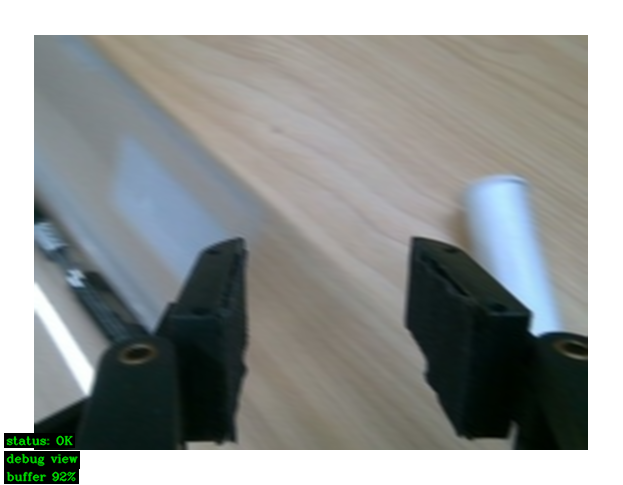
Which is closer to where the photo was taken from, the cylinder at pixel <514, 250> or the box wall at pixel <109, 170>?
The cylinder.

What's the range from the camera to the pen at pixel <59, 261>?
~186 mm.

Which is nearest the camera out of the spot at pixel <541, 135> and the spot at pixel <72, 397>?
The spot at pixel <72, 397>.

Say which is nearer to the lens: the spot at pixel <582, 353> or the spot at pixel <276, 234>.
The spot at pixel <582, 353>.

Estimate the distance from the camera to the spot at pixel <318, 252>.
~192 mm.

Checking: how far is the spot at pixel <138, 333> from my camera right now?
~177 mm.

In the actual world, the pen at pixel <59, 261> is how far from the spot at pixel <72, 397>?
~57 mm.

